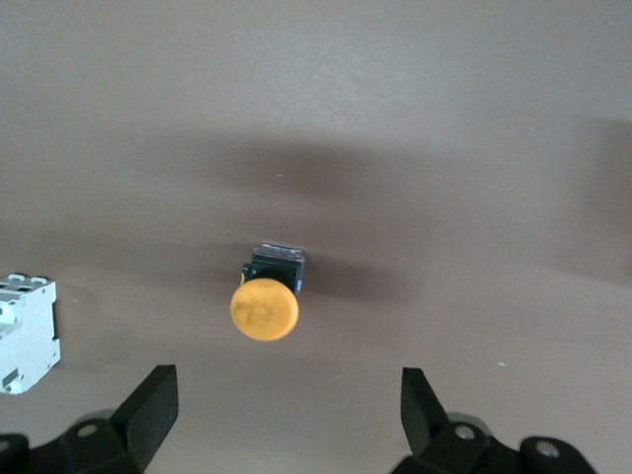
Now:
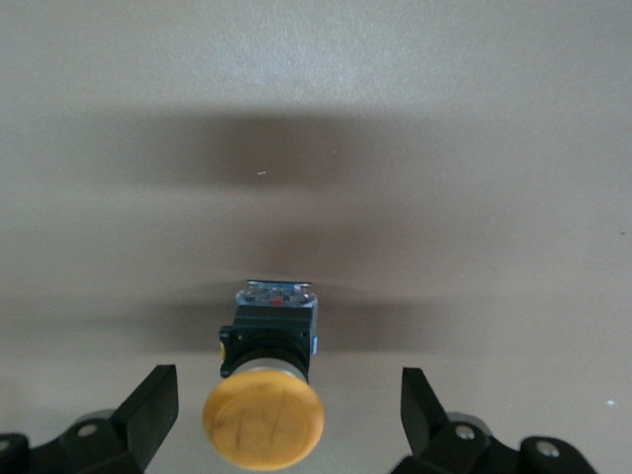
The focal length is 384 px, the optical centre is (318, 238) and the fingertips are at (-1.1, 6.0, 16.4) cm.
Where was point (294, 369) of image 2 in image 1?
[285, 286]
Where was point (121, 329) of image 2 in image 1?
[175, 264]
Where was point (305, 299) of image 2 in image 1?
[297, 257]
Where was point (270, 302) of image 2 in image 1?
[274, 256]
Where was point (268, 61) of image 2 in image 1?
[292, 109]
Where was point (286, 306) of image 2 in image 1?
[284, 259]
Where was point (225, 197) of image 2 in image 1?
[254, 189]
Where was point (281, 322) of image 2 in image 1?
[280, 266]
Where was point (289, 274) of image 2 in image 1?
[290, 242]
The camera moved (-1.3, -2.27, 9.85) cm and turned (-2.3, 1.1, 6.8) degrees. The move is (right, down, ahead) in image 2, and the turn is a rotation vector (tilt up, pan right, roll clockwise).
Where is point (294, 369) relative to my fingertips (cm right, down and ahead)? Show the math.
In image 1: (285, 286)
Lens distortion: small
Corrected for the turn = (285, 286) rotated by (2.3, -1.1, -6.8) degrees = (283, 275)
Disparity in y = 275 - 369 = -94 px
Pixels from centre = 275 - 238 = 37 px
Depth = (focal length * move down - pixels from centre * move ahead) / disparity = (384 * (-2.27) - 37 * 9.85) / (-94) = (-871.68 - 364.45) / (-94) = -1236.13 / (-94) = 13.2 cm
Right of the camera = (x - centre x) * depth / focal length = (294 - 318) * 13.2 / 384 = -0.8 cm
Down from the camera = (y - centre y) * depth / focal length = (369 - 238) * 13.2 / 384 = 4.5 cm
Offset = (right, down, depth) - fingertips = (-0.8, 4.5, 13.2) - (-1.1, 6.0, 16.4) = (0.3, -1.5, -3.2) cm
Between the fingers? no
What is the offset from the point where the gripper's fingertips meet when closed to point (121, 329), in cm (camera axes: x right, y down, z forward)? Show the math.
In image 1: (175, 264)
Lens distortion: small
Corrected for the turn = (175, 264) rotated by (2.3, -1.1, -6.8) degrees = (170, 266)
Disparity in y = 266 - 329 = -63 px
Pixels from centre = 266 - 238 = 28 px
Depth = (focal length * move down - pixels from centre * move ahead) / disparity = (384 * (-2.27) - 28 * 9.85) / (-63) = (-871.68 - 275.8) / (-63) = -1147.48 / (-63) = 18.2 cm
Right of the camera = (x - centre x) * depth / focal length = (121 - 318) * 18.2 / 384 = -9.3 cm
Down from the camera = (y - centre y) * depth / focal length = (329 - 238) * 18.2 / 384 = 4.3 cm
Offset = (right, down, depth) - fingertips = (-9.3, 4.3, 18.2) - (-1.1, 6.0, 16.4) = (-8.2, -1.7, 1.8) cm
Between the fingers? no
